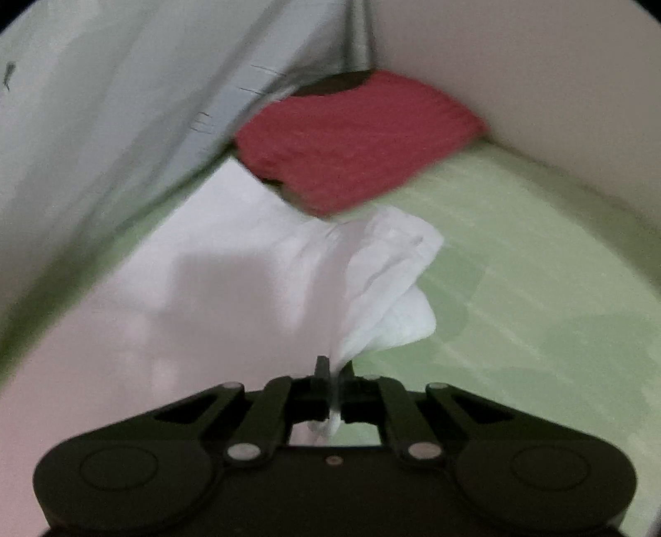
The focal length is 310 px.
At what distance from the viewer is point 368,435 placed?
6.32 inches

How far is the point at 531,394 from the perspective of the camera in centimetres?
15.5

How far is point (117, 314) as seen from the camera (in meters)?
0.26

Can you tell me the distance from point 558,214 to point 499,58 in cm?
20.3

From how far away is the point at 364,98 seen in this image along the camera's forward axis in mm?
364

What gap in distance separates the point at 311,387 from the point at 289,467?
46 mm

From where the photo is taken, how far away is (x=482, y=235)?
0.25 meters

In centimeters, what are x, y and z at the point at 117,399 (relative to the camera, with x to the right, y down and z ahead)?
(-18.5, 10.8, 20.1)

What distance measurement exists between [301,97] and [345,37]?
133mm

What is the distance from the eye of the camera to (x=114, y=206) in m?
0.32

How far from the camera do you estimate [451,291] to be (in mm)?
222

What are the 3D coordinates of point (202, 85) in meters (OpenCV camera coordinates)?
(-0.157, -0.228, 0.310)

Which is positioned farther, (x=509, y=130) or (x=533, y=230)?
(x=509, y=130)

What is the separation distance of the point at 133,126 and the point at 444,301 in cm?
37.9

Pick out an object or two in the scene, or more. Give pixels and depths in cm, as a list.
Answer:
- folded red checked cloth (355, 140): 31.8 cm
- mat (517, 269): 22.3 cm

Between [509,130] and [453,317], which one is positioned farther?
[509,130]

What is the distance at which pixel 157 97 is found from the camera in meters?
0.28
